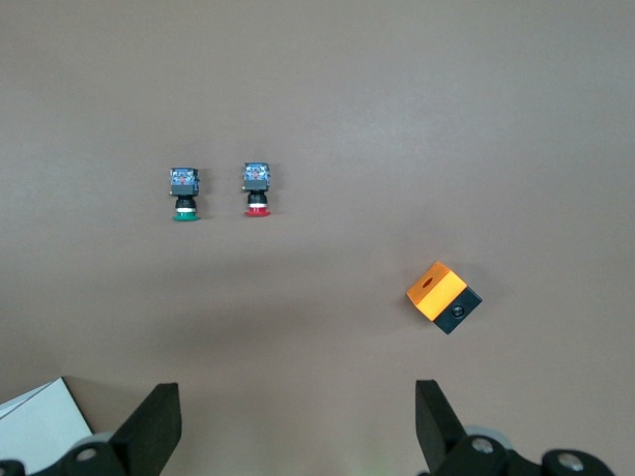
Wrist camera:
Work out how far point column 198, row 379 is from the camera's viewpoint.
about 0.67m
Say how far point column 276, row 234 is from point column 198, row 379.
about 0.28m
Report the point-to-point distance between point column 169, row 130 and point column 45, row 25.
about 0.23m
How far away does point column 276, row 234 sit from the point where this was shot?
about 0.63m
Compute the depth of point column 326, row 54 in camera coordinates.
about 0.59m
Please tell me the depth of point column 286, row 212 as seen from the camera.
about 0.63m
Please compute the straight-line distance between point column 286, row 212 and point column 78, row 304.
about 0.38m
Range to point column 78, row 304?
about 0.66m
